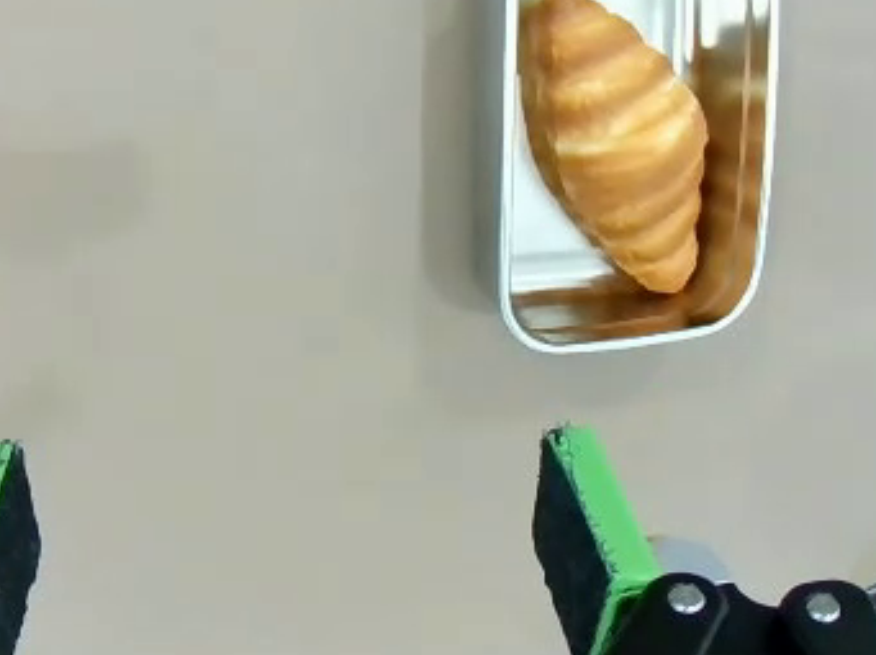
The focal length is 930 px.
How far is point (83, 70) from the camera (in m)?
0.362
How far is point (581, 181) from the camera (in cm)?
38.3
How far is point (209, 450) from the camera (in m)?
0.406
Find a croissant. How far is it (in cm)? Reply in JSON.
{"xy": [615, 127], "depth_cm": 36.6}
